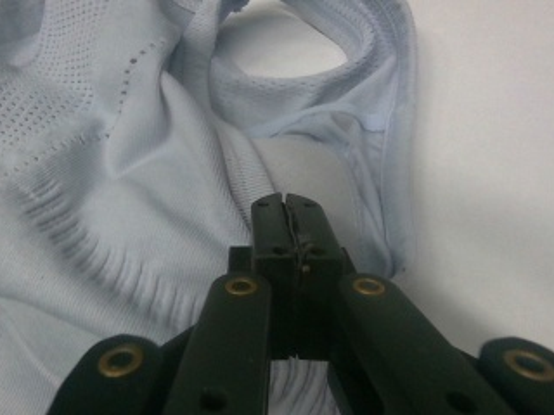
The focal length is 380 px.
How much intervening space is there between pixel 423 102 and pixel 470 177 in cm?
4.0

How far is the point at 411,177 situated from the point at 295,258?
0.092 meters

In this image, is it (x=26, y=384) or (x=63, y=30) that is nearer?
(x=26, y=384)

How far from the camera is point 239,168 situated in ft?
0.515

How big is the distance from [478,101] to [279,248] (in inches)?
5.25

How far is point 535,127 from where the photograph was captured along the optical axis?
16.1 cm

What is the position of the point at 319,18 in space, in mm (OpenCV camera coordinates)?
(21, -97, 194)

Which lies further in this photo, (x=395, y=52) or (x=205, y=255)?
(x=395, y=52)

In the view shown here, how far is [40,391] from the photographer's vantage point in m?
0.119

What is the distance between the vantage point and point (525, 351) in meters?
0.060

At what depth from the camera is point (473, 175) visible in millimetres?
156

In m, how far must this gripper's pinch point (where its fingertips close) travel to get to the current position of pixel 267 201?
0.009

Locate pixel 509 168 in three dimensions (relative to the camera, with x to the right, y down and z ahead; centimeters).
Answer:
(9.1, -1.5, 15.5)

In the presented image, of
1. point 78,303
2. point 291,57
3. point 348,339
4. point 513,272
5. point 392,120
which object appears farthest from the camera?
point 291,57

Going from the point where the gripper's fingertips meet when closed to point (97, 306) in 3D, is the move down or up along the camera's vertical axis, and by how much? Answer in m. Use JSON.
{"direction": "down", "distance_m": 0.026}

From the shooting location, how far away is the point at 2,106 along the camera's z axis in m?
0.165

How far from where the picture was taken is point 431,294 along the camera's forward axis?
5.48 inches

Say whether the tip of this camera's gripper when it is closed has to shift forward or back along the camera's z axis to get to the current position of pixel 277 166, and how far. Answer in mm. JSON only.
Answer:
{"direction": "forward", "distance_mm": 50}

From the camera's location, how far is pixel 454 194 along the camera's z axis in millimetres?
154

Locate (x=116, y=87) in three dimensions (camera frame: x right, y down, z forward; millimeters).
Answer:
(-74, -56, 169)

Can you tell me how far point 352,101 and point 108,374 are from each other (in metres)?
0.151

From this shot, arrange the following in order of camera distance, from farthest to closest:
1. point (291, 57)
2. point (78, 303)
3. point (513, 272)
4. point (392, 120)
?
point (291, 57) → point (392, 120) → point (513, 272) → point (78, 303)

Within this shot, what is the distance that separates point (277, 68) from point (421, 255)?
0.115 meters

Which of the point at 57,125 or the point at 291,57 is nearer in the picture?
the point at 57,125

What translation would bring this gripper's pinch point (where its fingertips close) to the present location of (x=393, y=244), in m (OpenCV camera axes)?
(0.041, 0.006, 0.020)

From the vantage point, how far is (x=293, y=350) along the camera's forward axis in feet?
0.269

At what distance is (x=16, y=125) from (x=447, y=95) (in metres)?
0.196
